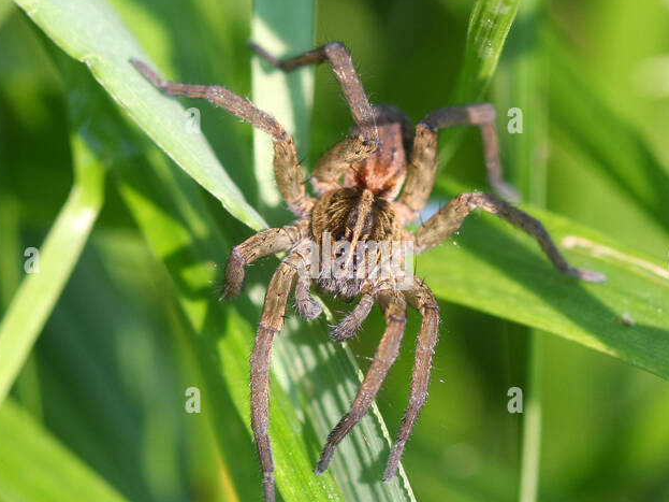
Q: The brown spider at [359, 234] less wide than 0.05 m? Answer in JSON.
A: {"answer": true}
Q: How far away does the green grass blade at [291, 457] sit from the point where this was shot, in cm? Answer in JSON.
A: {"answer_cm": 7.1}
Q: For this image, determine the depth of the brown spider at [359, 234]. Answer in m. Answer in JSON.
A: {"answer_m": 0.088}
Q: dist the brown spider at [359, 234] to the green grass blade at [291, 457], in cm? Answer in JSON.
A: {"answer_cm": 2.3}
